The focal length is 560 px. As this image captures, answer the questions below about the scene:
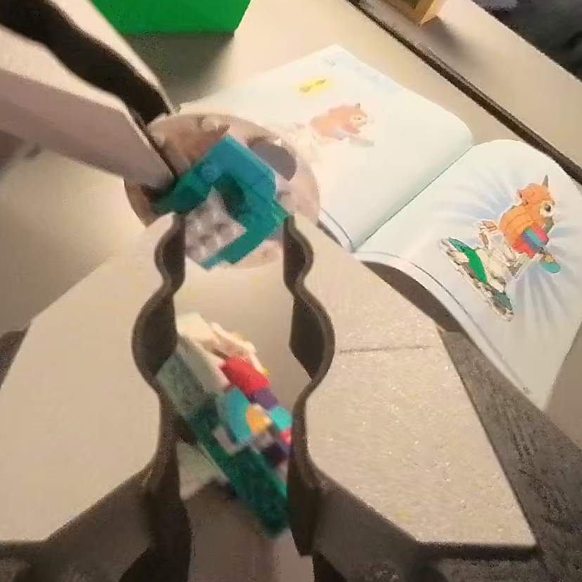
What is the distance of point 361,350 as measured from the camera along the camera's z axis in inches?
3.66

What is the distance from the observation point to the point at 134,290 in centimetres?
10.3

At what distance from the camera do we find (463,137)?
1.287 feet

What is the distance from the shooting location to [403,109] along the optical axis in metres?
0.386

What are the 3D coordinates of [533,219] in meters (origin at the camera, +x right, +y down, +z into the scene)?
(0.138, -0.042, 0.341)

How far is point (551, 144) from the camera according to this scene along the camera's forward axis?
0.461m

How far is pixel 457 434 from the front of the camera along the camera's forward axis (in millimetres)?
80

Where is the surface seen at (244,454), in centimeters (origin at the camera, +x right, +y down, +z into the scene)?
(-1.6, 5.3, 18.7)

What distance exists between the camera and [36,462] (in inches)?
2.79

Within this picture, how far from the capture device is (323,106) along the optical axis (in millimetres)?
359

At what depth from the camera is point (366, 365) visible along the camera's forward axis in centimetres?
9.0
